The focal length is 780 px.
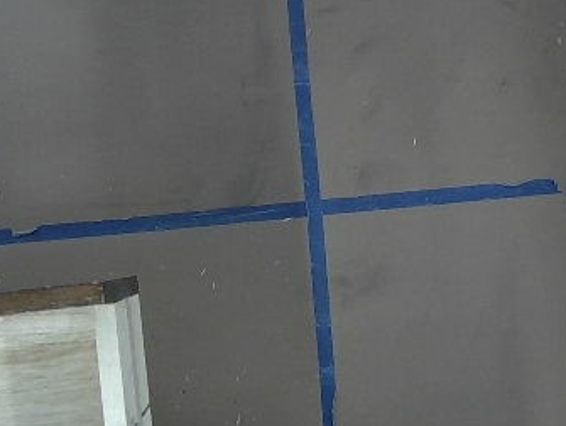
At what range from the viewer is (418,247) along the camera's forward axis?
0.497 m

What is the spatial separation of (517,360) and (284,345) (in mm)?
150

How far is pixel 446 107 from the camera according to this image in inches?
19.52

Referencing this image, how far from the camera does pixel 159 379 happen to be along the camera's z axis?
1.620 feet

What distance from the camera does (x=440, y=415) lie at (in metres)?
0.500

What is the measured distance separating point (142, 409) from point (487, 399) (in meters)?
0.241

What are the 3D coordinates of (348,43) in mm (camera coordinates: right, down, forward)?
(41, -105, 493)

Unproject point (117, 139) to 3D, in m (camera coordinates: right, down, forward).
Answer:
(-0.103, -0.046, 0.489)

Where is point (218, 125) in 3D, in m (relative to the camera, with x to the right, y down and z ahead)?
(-0.040, -0.054, 0.491)

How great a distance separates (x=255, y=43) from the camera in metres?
0.491

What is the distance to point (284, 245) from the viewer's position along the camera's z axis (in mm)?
495

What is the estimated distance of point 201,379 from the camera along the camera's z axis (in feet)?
1.623

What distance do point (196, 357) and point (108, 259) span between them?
0.083 metres

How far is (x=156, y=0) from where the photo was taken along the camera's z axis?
48.8cm

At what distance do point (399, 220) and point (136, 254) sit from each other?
0.549 feet

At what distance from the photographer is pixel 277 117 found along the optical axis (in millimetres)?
493

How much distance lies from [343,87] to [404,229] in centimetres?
9.6

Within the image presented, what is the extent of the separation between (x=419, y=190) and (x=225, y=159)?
0.404 feet
